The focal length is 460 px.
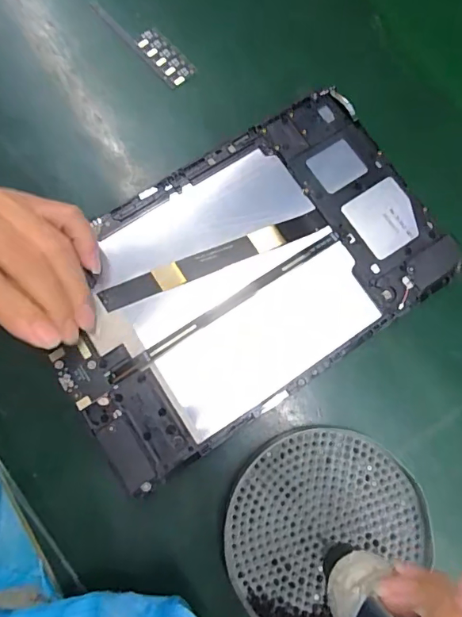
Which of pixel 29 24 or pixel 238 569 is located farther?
pixel 29 24

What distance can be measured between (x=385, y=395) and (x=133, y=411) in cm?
15.6

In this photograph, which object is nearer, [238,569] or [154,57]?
[238,569]

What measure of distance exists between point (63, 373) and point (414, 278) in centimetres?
21.4

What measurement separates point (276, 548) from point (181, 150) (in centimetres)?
26.8

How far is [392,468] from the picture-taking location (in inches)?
10.92

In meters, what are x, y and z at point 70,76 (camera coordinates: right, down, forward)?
(-0.119, -0.176, 0.342)

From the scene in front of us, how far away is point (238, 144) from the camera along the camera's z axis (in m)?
0.291

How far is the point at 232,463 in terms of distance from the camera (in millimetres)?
279

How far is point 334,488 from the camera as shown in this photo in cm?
27.8

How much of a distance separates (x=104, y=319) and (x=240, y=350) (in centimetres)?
13.6

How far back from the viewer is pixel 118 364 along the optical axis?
268mm

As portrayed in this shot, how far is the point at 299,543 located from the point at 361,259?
0.555ft

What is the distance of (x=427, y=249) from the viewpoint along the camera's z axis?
282mm

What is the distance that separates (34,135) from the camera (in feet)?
1.066

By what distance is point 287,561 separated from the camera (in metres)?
0.271

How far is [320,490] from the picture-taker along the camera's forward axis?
10.91 inches

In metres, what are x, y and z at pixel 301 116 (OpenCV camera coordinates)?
(0.048, -0.128, 0.295)

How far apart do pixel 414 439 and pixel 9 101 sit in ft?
1.169

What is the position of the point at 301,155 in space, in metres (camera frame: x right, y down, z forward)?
(0.047, -0.100, 0.292)
